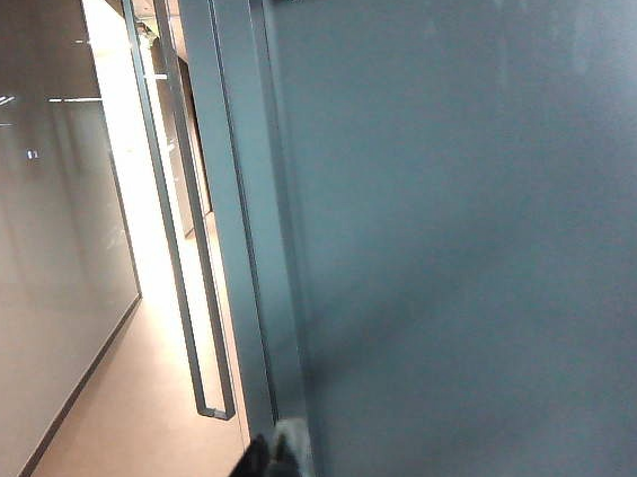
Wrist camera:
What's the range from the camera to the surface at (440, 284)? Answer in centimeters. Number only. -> 27.8
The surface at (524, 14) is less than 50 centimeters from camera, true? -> Yep.
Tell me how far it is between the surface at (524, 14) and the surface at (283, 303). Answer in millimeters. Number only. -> 202
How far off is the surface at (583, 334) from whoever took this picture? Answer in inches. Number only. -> 9.9
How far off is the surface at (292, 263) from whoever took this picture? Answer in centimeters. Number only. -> 31.3
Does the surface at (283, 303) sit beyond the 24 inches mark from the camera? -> Nope.
